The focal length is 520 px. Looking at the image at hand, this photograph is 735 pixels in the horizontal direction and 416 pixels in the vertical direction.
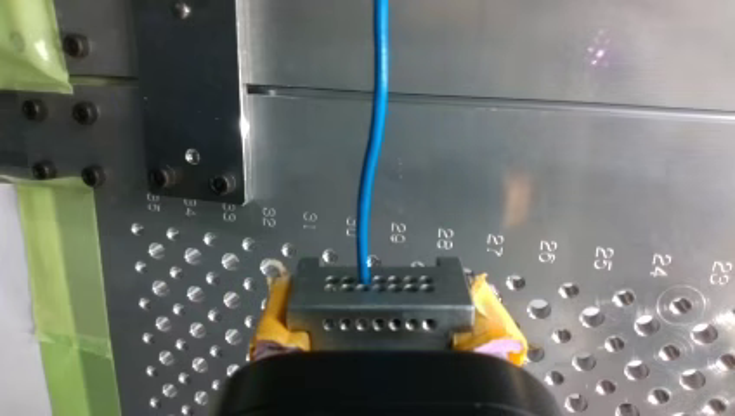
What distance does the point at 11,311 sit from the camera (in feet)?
0.988

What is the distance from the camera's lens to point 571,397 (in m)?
0.220

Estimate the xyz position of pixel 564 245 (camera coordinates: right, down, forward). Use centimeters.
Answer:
(7.5, 0.9, 20.2)

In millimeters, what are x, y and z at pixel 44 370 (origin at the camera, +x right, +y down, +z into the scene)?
(-190, 86, 306)

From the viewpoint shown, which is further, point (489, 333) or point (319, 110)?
point (319, 110)

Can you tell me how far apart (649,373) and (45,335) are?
308 millimetres

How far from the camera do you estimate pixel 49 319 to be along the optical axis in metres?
0.293

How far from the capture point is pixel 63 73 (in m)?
0.243

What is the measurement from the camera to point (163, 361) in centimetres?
27.8

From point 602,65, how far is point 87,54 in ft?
0.710

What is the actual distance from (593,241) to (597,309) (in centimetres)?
2.8

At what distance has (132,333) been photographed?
27.8 centimetres

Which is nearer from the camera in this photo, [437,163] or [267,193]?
[437,163]

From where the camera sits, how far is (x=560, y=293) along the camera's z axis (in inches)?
8.20

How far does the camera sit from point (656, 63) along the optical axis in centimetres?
17.6

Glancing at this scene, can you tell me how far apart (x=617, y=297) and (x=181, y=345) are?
20.9cm

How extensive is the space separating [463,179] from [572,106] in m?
0.047

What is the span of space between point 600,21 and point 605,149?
4.4 cm

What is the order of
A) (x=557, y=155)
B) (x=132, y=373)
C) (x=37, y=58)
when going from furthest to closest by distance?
(x=132, y=373) → (x=37, y=58) → (x=557, y=155)

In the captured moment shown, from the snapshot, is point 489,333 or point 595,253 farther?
point 595,253

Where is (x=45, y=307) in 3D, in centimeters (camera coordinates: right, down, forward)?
(-18.0, 4.7, 29.1)

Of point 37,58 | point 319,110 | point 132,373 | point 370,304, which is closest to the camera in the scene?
point 370,304

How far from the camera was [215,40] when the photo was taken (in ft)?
0.701
